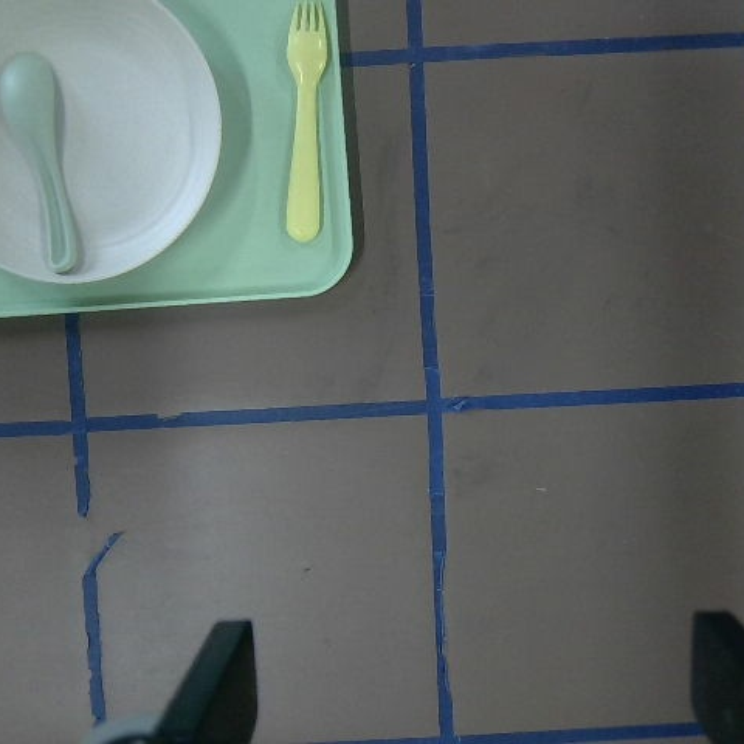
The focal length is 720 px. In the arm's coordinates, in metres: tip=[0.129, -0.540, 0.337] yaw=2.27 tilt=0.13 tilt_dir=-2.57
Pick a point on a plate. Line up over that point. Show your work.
Plate: pixel (141, 124)
Spot straight below the gripper: (430, 468)
Gap right in the picture: about -0.187 m
Gap up in the picture: about 0.236 m
Picture right, in the arm's axes = (cos(yaw), sin(yaw)) = (cos(2.27), sin(2.27)) = (-0.644, 0.765)
Picture up, in the arm's axes = (-sin(yaw), cos(yaw)) = (-0.765, -0.644)
Move = gap right * picture right + gap up * picture up = -0.187 * (-0.644, 0.765) + 0.236 * (-0.765, -0.644) = (-0.060, -0.295) m
Goal = tip + move = (0.129, -0.540) + (-0.060, -0.295) = (0.069, -0.835) m
Length of the move = sqrt((-0.060)^2 + (-0.295)^2) = 0.301 m
Lined up already (within 0.02 m)? 0.301 >= 0.02, so no
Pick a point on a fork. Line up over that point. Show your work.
Fork: pixel (307, 31)
Spot straight below the gripper: (430, 468)
Gap right in the picture: about -0.074 m
Gap up in the picture: about 0.291 m
Picture right, in the arm's axes = (cos(yaw), sin(yaw)) = (cos(2.27), sin(2.27)) = (-0.644, 0.765)
Picture up, in the arm's axes = (-sin(yaw), cos(yaw)) = (-0.765, -0.644)
Move = gap right * picture right + gap up * picture up = -0.074 * (-0.644, 0.765) + 0.291 * (-0.765, -0.644) = (-0.175, -0.244) m
Goal = tip + move = (0.129, -0.540) + (-0.175, -0.244) = (-0.046, -0.784) m
Length of the move = sqrt((-0.175)^2 + (-0.244)^2) = 0.300 m
Lined up already (within 0.02 m)? 0.300 >= 0.02, so no
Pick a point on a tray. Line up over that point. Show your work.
Tray: pixel (234, 254)
Spot straight below the gripper: (430, 468)
Gap right in the picture: about -0.129 m
Gap up in the picture: about 0.149 m
Picture right, in the arm's axes = (cos(yaw), sin(yaw)) = (cos(2.27), sin(2.27)) = (-0.644, 0.765)
Picture up, in the arm's axes = (-sin(yaw), cos(yaw)) = (-0.765, -0.644)
Move = gap right * picture right + gap up * picture up = -0.129 * (-0.644, 0.765) + 0.149 * (-0.765, -0.644) = (-0.031, -0.195) m
Goal = tip + move = (0.129, -0.540) + (-0.031, -0.195) = (0.098, -0.735) m
Length of the move = sqrt((-0.031)^2 + (-0.195)^2) = 0.197 m
Lined up already (within 0.02 m)? 0.197 >= 0.02, so no
